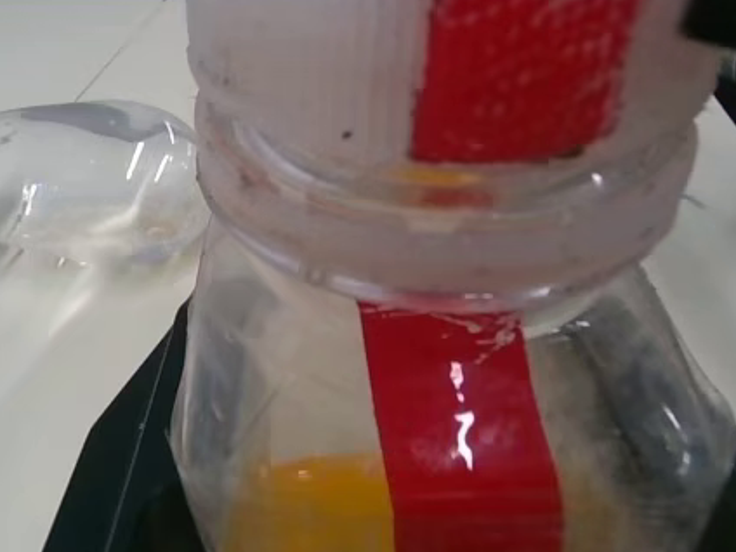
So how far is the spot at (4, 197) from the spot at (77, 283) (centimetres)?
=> Straight line: 4.8 cm.
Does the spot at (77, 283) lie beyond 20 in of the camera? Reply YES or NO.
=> NO
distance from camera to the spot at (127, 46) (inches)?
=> 19.0 in.
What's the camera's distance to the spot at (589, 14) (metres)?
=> Depth: 0.073 m.
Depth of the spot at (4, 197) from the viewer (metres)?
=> 0.274 m from the camera.
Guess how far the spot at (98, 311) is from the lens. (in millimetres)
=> The depth is 271 mm.
